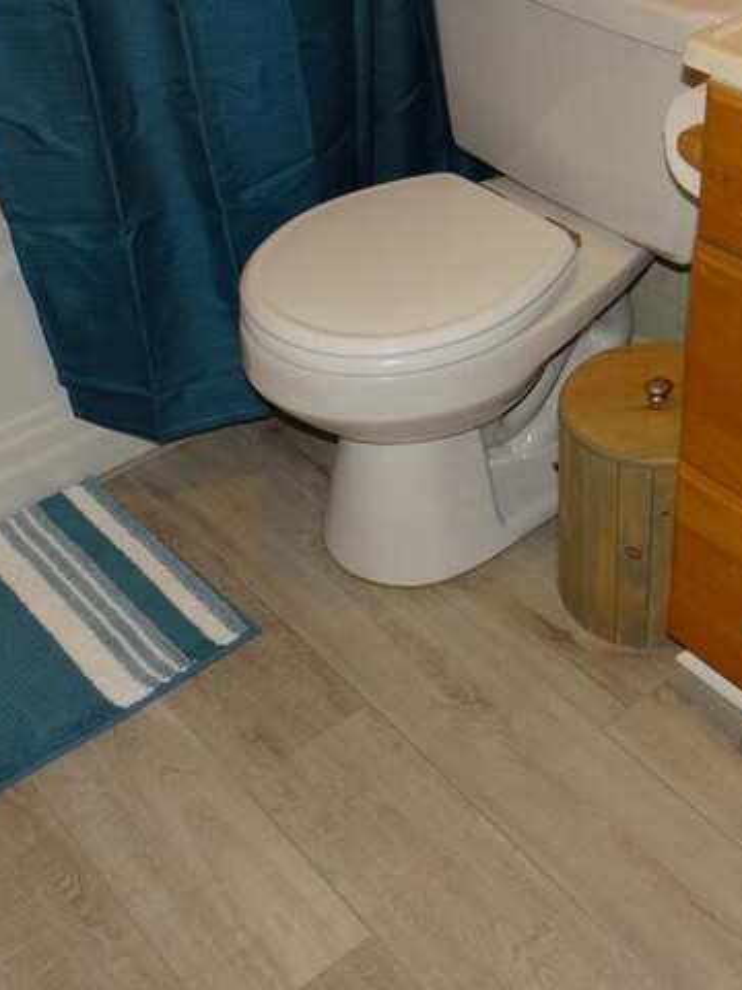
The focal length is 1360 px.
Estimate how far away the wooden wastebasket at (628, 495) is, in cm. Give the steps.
Opposite edges: (623, 345), (608, 641)
True size ≈ 34.9 cm
Apparent size = √((623 - 608)² + (641 - 345)²) = 296 px
Depth = focal length · true size / apparent size = 1360 · 34.9 / 296 = 160.4 cm
